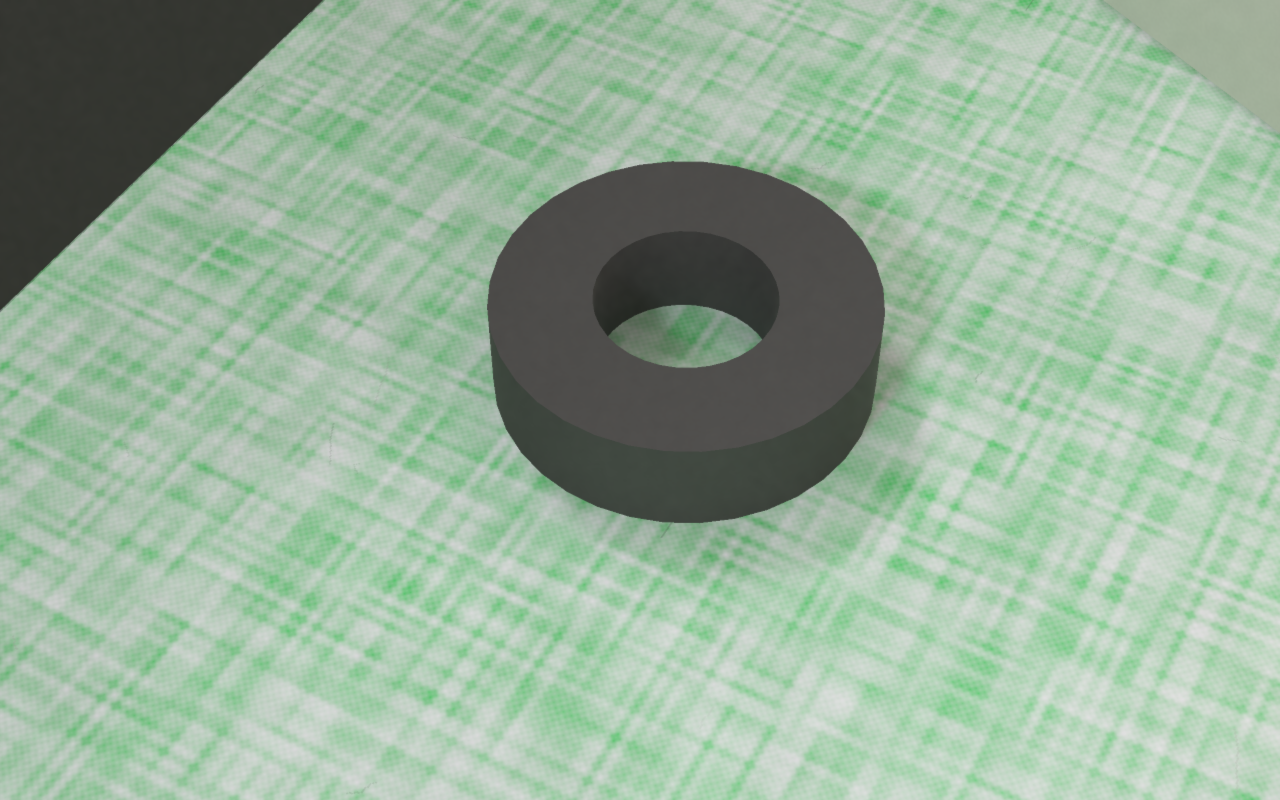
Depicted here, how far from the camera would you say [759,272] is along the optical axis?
36.1 cm

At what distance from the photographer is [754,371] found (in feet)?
1.121

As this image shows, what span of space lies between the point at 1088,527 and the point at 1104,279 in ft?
0.191

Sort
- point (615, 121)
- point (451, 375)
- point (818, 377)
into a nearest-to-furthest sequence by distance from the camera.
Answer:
point (818, 377), point (451, 375), point (615, 121)

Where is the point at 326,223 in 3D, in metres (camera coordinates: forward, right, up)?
(0.391, -0.059, 0.033)

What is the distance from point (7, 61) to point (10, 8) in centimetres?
1.7

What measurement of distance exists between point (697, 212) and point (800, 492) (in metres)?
0.055

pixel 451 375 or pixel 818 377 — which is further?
pixel 451 375

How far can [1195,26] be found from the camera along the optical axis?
1.353 feet

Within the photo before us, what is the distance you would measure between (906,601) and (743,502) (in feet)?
0.103

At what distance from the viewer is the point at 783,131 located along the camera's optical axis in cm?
40.8

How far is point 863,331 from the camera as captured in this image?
347 mm

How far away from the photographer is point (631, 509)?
1.129 ft

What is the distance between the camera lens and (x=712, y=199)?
14.49 inches

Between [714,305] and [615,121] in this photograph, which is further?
[615,121]

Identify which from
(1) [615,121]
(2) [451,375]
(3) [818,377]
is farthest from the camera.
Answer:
(1) [615,121]

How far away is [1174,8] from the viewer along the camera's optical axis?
1.362 feet

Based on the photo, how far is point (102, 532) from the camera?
34.4 cm

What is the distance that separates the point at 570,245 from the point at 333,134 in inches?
2.83

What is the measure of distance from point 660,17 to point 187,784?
19.5cm

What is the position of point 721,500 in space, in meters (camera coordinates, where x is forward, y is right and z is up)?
(0.341, 0.013, -0.017)

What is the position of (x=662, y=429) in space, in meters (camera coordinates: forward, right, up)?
(0.334, 0.004, -0.005)
